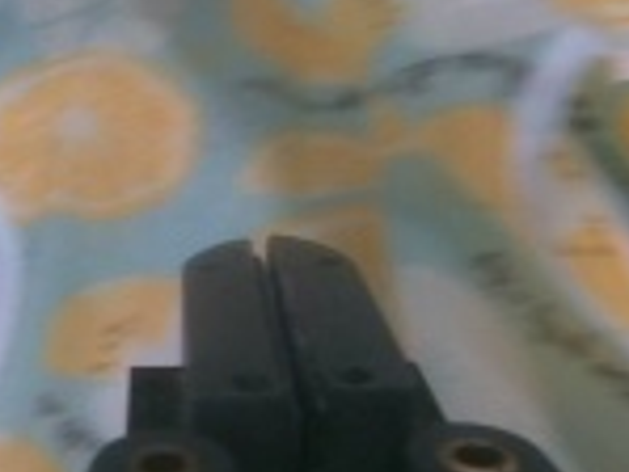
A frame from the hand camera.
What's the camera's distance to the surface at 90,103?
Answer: 19.4 centimetres
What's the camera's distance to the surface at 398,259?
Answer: 17.7 centimetres
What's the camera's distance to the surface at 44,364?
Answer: 16.6 centimetres
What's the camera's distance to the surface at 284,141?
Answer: 19.2 centimetres
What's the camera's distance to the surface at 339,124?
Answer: 19.2 centimetres
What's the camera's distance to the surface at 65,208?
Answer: 18.3 centimetres
